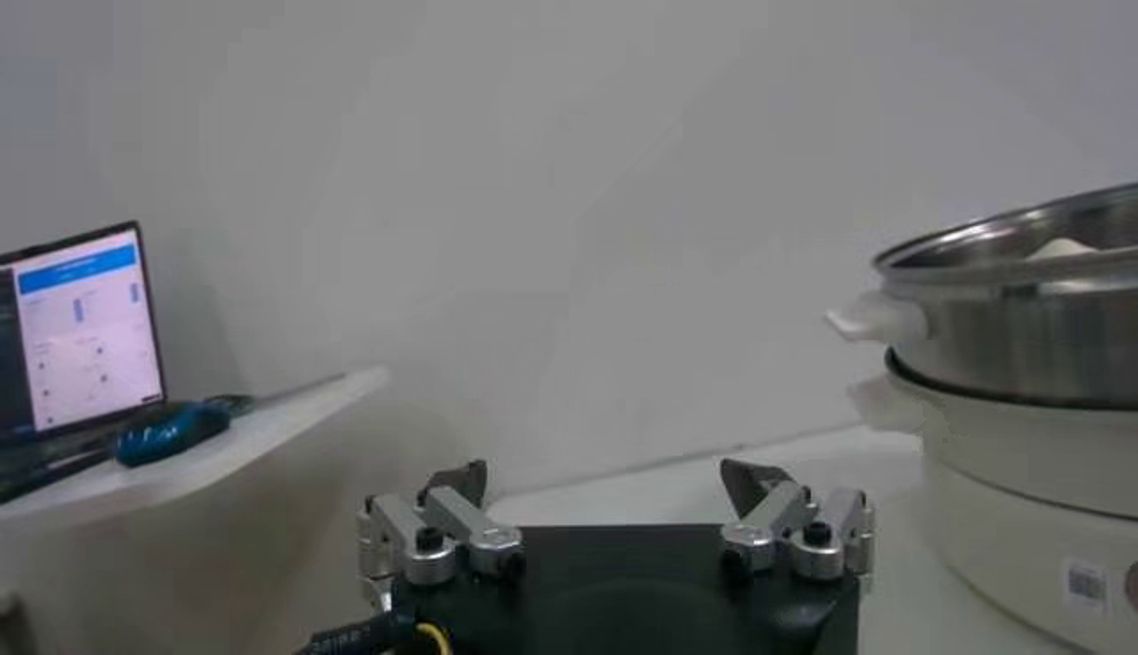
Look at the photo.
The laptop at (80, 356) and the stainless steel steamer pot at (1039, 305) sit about 37.8 in from each other.
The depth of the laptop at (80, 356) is 28.7 in.
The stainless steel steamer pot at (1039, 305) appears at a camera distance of 10.9 in.
